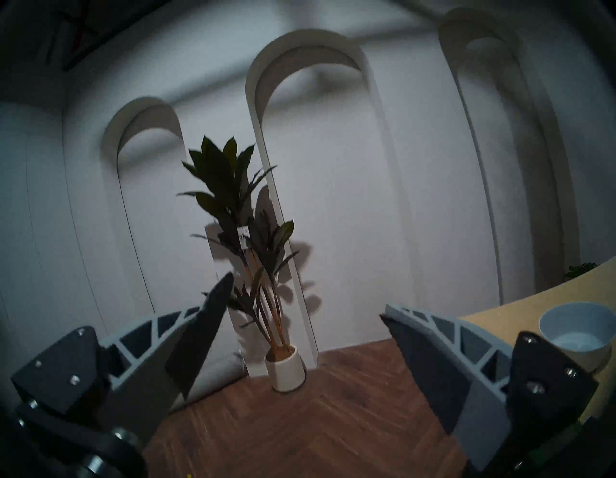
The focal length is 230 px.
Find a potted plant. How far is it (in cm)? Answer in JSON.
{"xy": [251, 238], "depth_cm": 135.8}
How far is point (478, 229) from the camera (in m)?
1.335
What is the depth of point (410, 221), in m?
1.411
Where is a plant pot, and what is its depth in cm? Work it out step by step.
Location: (287, 375)
Edge pixels: (269, 375), (302, 364)
Size in the image = √((302 − 269)² + (375 − 364)²) = 35 px
Real size ≈ 21.6 cm
Depth = focal length × real size ÷ size in the image = 230 × 21.6 ÷ 35 = 141.9 cm
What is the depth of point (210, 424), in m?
1.184
